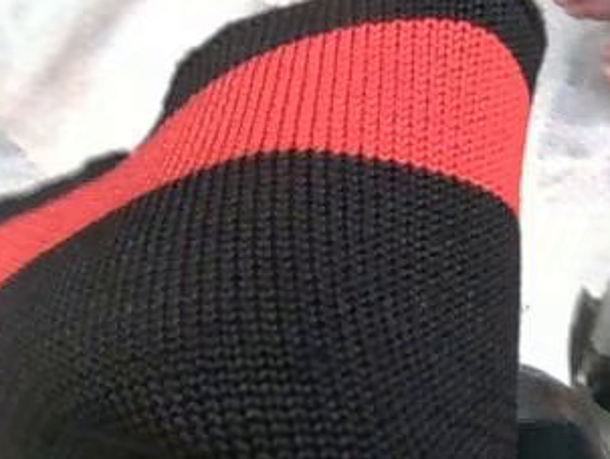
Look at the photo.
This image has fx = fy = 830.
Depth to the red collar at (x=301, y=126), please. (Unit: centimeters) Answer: approx. 6.7 cm
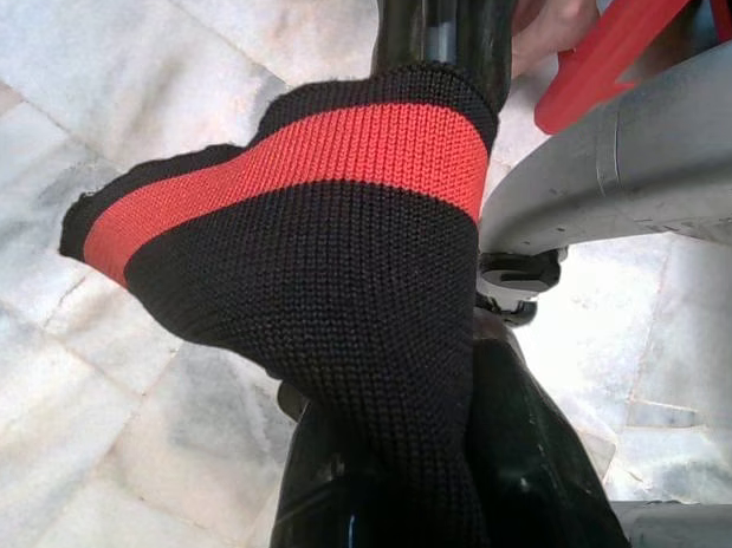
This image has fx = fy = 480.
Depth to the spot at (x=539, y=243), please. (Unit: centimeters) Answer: approx. 40.5 cm
